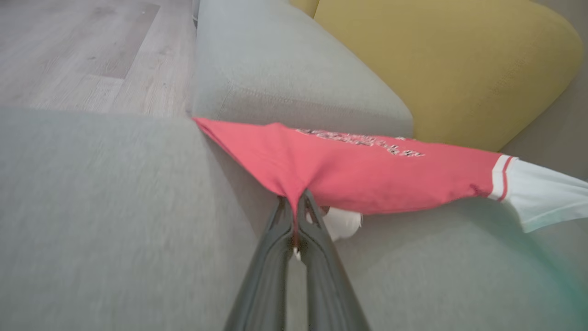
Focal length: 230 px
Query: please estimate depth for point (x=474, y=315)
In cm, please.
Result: 16.8 cm.
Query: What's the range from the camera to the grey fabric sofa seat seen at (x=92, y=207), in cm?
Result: 14.0 cm.
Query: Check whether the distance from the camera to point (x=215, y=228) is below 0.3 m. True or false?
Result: True.
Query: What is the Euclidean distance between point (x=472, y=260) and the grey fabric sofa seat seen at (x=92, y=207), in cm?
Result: 31.4 cm.
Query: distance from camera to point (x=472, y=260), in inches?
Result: 8.2 in.
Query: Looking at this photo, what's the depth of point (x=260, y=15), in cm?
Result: 73.7 cm.
